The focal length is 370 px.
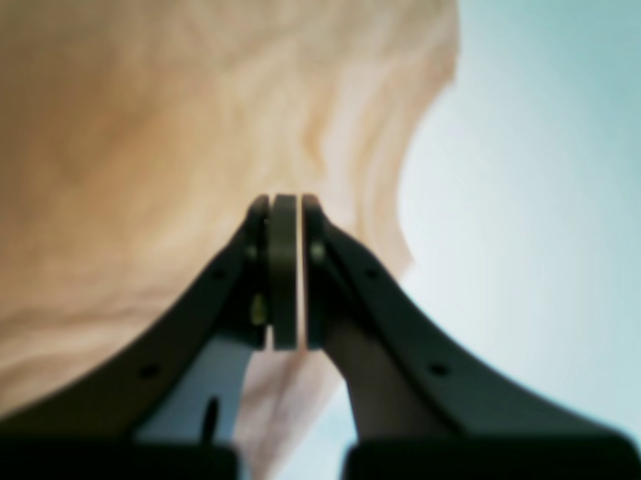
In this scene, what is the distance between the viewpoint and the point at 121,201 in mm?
189

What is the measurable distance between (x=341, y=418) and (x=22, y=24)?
28.2cm

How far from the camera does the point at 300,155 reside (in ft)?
0.715

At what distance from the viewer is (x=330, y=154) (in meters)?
0.222

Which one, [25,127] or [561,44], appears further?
[561,44]

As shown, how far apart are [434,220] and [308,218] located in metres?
0.148

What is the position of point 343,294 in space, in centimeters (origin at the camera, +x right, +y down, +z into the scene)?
(0.5, 1.2, 8.3)

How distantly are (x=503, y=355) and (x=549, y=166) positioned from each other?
135 millimetres

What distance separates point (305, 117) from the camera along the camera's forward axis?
0.732ft

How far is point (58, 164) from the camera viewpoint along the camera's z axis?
0.185m

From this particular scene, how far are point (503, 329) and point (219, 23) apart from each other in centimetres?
25.6

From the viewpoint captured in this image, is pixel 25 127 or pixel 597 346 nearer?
pixel 25 127

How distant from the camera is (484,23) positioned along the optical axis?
274mm

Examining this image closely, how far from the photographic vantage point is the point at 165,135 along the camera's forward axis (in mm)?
201

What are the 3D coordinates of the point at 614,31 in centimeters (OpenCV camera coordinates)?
(23.6, -16.8, 30.7)

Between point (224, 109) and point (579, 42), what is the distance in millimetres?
280

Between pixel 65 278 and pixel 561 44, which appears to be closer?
pixel 65 278

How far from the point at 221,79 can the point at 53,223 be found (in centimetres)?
12.3

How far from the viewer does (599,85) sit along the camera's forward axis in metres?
0.290

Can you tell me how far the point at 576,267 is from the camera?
251 millimetres

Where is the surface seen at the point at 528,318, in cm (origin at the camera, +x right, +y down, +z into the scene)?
(12.7, 4.8, 23.4)
